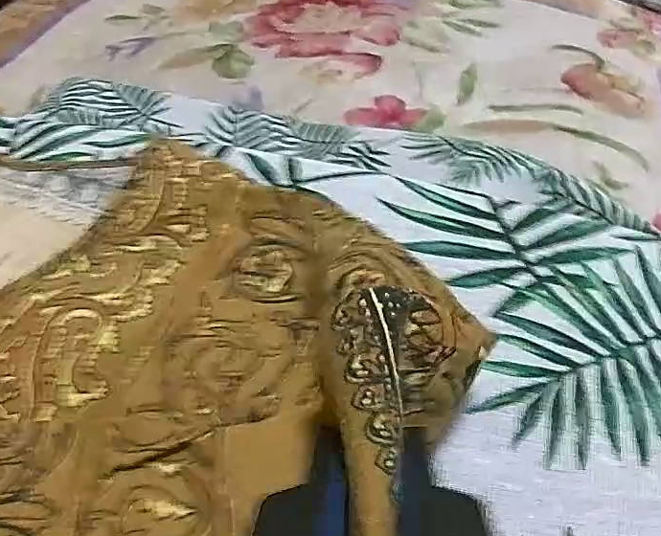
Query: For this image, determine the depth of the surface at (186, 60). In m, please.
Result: The distance from the camera to the surface at (186, 60) is 0.783 meters.
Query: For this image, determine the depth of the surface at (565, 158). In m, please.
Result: The distance from the camera to the surface at (565, 158) is 0.660 meters.
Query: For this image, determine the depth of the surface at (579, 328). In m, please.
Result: The distance from the camera to the surface at (579, 328) is 0.182 meters.
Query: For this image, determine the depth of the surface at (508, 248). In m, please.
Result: The distance from the camera to the surface at (508, 248) is 0.206 meters.
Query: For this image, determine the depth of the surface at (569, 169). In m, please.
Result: The distance from the camera to the surface at (569, 169) is 0.644 meters.
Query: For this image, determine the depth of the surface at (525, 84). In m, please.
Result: The distance from the camera to the surface at (525, 84) is 0.770 meters.
